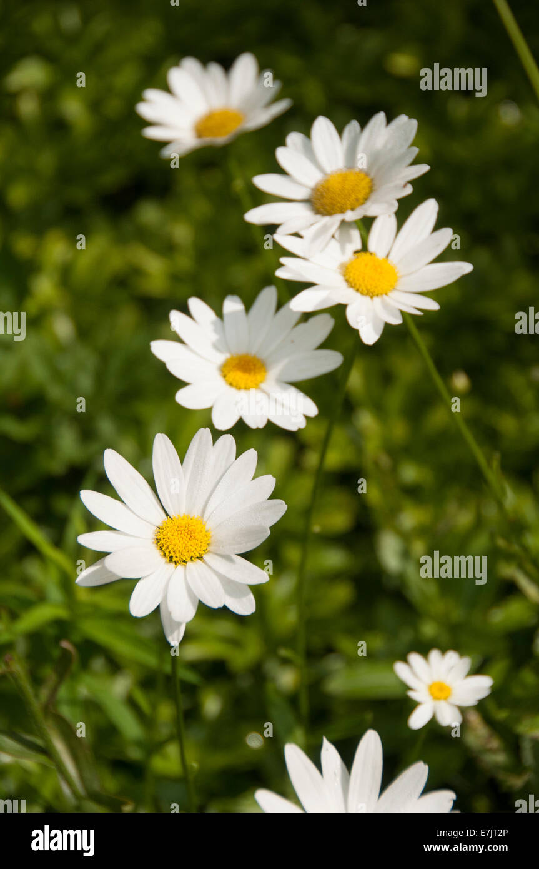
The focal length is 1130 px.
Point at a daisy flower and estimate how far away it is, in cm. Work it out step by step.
Location: (182, 529)
Edges: (80, 585), (255, 461)
Apparent size = √((255 − 80)² + (585 − 461)²) = 214 px
True size ≈ 5.1 cm
Depth = focal length × true size / apparent size = 1130 × 5.1 / 214 = 26.9 cm
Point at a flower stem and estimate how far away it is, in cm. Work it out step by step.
Location: (307, 535)
Edges: (304, 733), (356, 337)
Apparent size = √((356 − 304)² + (733 − 337)²) = 399 px
True size ≈ 11.0 cm
Depth = focal length × true size / apparent size = 1130 × 11.0 / 399 = 31.2 cm
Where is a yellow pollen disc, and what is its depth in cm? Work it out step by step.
Location: (341, 192)
Edges: (312, 204), (370, 179)
Apparent size = √((370 − 312)² + (204 − 179)²) = 63 px
True size ≈ 1.6 cm
Depth = focal length × true size / apparent size = 1130 × 1.6 / 63 = 28.7 cm
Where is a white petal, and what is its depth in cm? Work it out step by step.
Location: (198, 472)
Edges: (193, 515), (202, 428)
Apparent size = √((202 − 193)² + (515 − 428)²) = 87 px
True size ≈ 2.1 cm
Depth = focal length × true size / apparent size = 1130 × 2.1 / 87 = 27.3 cm
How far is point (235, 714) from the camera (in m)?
0.384
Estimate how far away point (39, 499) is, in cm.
42.9
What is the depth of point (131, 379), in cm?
42.4
